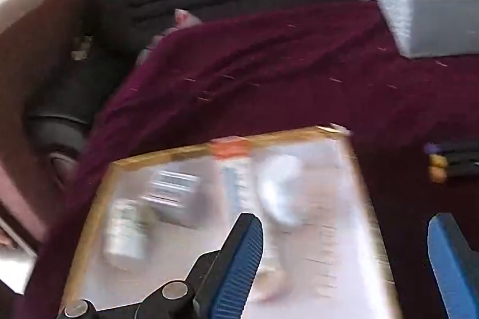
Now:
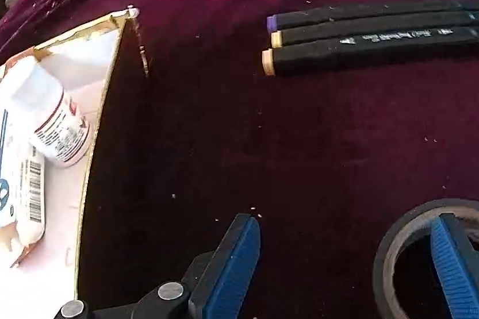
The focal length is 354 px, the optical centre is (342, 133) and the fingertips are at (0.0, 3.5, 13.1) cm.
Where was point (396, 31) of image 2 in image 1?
out of view
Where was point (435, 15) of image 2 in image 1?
out of view
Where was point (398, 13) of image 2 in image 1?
out of view
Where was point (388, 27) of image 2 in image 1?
out of view
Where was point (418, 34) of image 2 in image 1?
out of view
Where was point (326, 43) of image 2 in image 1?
[467, 164]
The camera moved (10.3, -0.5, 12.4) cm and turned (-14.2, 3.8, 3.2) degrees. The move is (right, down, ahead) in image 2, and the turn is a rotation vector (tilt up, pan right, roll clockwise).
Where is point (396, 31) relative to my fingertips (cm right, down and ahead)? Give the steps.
Same point in image 1: out of view, so can't triangulate
Depth by eye ≈ 18.2 cm
Right of the camera ≈ 2.9 cm
Down from the camera ≈ -5.5 cm
Offset = (right, down, depth) - fingertips = (2.9, -5.5, 18.2) - (0.0, 3.5, 13.1) = (2.9, -9.0, 5.1) cm
If I closed now, would that point be between the fingertips? no
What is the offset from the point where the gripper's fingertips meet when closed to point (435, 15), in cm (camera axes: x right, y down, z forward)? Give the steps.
Same point in image 1: out of view, so can't triangulate
Depth by eye ≈ 18.9 cm
Right of the camera ≈ 5.3 cm
Down from the camera ≈ -6.7 cm
Offset = (right, down, depth) - fingertips = (5.3, -6.7, 18.9) - (0.0, 3.5, 13.1) = (5.3, -10.2, 5.8) cm
If I closed now, would that point be between the fingertips? no
